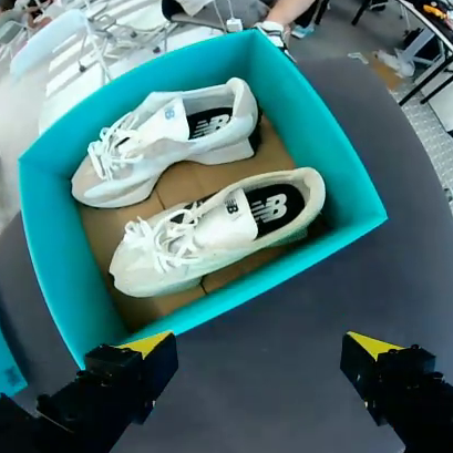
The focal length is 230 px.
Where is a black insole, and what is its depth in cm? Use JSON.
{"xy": [278, 203], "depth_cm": 29.2}
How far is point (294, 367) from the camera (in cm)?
34.2
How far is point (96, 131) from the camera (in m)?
0.24
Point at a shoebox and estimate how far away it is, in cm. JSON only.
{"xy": [73, 238], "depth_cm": 26.2}
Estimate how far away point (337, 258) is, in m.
0.35
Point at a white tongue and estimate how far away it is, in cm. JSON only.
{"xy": [228, 225], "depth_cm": 22.4}
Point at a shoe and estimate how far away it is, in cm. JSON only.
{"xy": [164, 255], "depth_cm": 22.9}
